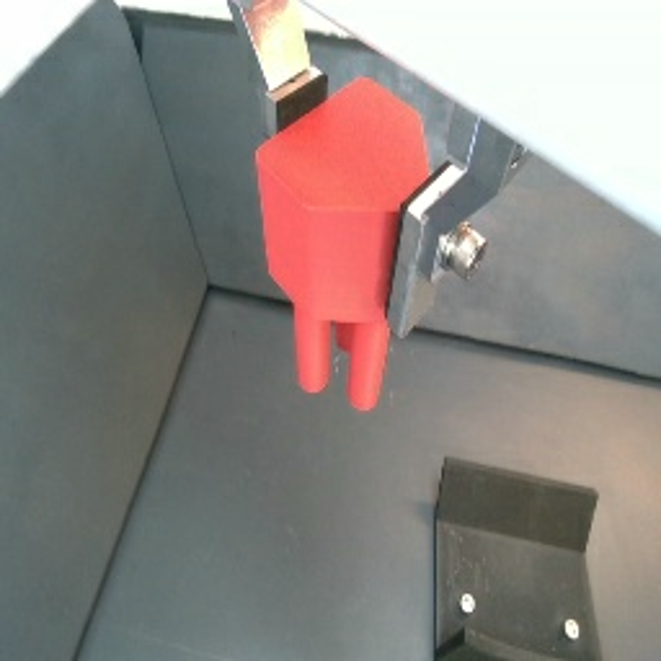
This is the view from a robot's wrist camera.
What distance separates pixel (x=427, y=259) from the camera? Measure in centimeters. Roughly is fine. Return JSON. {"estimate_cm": 12}
How far away from the viewer does pixel (x=94, y=246) sit? Measure in centimeters. Roughly is fine. Return JSON. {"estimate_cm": 34}
Depth to pixel (x=27, y=639), please. Measure in centimeters. Roughly is fine. Return JSON. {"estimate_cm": 26}
Could you figure out which of pixel (x=339, y=81) and pixel (x=205, y=626) is farther away? Return JSON. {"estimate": "pixel (x=339, y=81)"}
How far is it from pixel (x=205, y=626) over to pixel (x=339, y=81)? Measure in centimeters. Roughly is fine. Return JSON. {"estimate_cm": 36}
Depth estimate for pixel (x=140, y=311), please. Measure in centimeters. Roughly is fine. Return JSON. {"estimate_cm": 37}
Quick one: depth of pixel (x=122, y=326)? Measure in centimeters. Roughly is fine. Return JSON. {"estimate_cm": 35}
